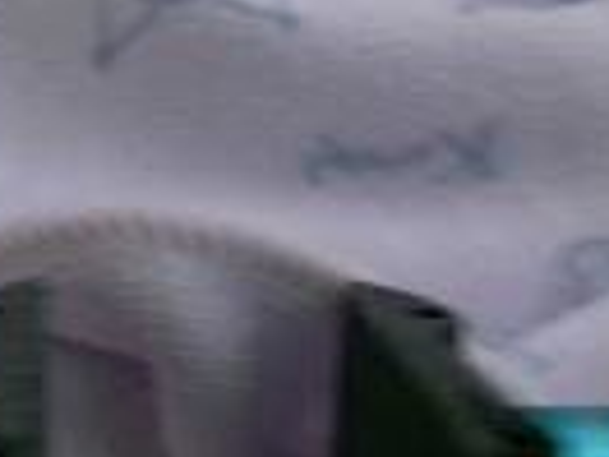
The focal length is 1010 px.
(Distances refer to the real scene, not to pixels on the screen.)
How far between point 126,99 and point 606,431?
7.4 cm

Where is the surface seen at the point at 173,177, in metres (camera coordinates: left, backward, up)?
(0.017, -0.129, 0.007)

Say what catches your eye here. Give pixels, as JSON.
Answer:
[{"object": "cloth", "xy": [500, 66]}]

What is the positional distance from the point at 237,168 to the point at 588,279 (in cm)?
5.5

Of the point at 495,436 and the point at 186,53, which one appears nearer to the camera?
the point at 495,436

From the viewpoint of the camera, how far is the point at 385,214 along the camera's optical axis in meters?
0.14

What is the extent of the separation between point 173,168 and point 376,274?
2.9cm

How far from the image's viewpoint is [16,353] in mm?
83

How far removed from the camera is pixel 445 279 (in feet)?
0.44

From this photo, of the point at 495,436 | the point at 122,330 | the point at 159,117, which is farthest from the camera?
the point at 159,117

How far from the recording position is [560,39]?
163 mm

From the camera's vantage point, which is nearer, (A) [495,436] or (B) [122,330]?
(A) [495,436]

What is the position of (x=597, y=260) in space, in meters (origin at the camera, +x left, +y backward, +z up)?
(-0.041, -0.156, -0.005)

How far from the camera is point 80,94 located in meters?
0.13

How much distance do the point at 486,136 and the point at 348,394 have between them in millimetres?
60

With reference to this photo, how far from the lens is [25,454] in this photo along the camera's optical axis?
0.07 meters

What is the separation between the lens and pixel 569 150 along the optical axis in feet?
0.52

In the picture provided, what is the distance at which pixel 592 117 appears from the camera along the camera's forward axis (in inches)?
6.39
